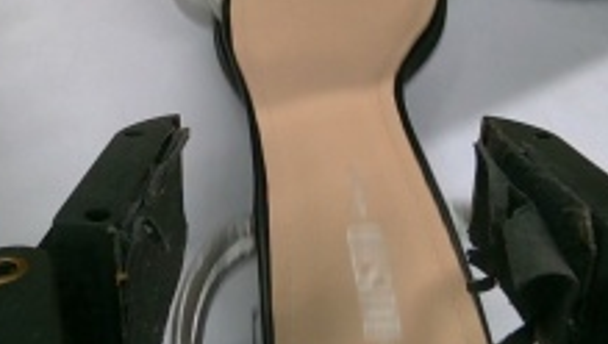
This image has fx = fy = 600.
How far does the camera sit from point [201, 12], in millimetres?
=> 229 mm
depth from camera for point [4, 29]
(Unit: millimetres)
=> 226 mm
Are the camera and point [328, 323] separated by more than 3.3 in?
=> Yes
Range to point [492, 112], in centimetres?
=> 23 cm
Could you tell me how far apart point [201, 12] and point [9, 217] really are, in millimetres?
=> 101 mm
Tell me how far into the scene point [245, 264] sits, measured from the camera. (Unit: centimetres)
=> 20 cm
